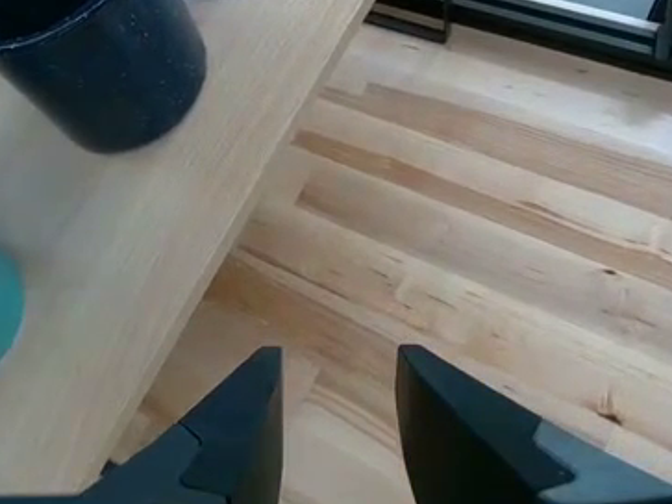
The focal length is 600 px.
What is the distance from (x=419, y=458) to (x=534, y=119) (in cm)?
38.8

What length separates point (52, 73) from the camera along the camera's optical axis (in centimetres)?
23.1

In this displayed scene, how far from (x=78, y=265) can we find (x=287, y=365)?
0.165 m

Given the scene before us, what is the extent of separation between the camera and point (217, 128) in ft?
0.974

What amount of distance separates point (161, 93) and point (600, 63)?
322mm

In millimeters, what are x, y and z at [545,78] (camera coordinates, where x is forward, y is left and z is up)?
(448, -150, 124)

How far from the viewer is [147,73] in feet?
0.852

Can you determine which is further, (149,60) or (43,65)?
(149,60)

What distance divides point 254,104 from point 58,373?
6.24 inches

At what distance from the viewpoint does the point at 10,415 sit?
25.9cm

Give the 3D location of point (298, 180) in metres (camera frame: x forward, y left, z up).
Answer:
(0.448, 0.028, 0.053)

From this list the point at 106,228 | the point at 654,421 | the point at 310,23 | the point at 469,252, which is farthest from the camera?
the point at 469,252

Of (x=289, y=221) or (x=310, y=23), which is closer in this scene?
(x=310, y=23)

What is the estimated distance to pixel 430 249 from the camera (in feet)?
1.357

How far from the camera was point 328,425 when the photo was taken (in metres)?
0.382

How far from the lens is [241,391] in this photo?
0.083 m

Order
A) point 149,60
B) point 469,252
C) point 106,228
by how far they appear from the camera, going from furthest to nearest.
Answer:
point 469,252 > point 106,228 > point 149,60

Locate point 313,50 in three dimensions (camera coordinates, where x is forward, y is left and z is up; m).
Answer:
(0.304, 0.012, 0.101)

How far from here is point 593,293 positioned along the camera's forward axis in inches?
15.26

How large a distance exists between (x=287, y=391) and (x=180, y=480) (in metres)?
0.342

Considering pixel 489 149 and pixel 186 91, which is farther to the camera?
pixel 489 149

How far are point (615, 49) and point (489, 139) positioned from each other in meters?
0.105

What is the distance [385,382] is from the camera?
1.269 feet
